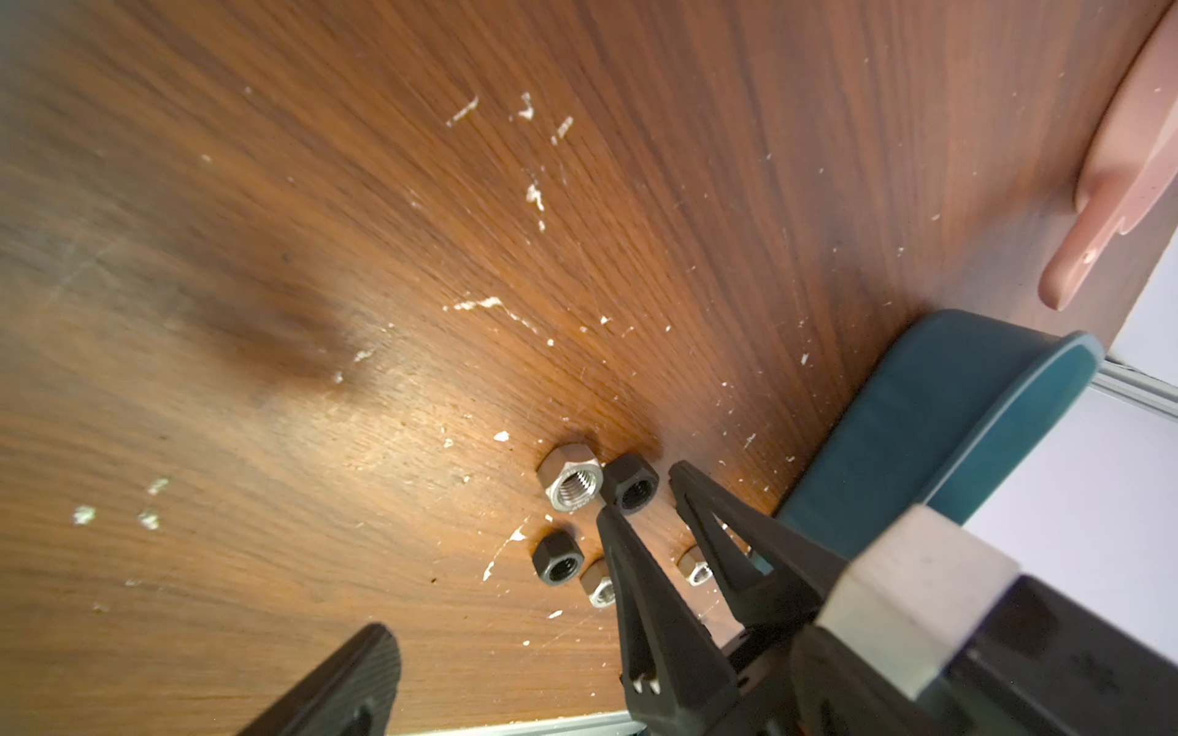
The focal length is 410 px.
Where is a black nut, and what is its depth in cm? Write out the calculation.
Location: (558, 558)
Edge pixels: (536, 570), (578, 547)
Apparent span = √((578 − 536)² + (570 − 547)²) = 48 px
Actual span ≈ 2.1 cm
Distance from the camera = focal length × actual span ÷ apparent span = 410 × 2.1 ÷ 48 = 17.9 cm
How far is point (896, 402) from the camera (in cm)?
23.7
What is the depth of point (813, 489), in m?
0.27
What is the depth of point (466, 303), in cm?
12.1
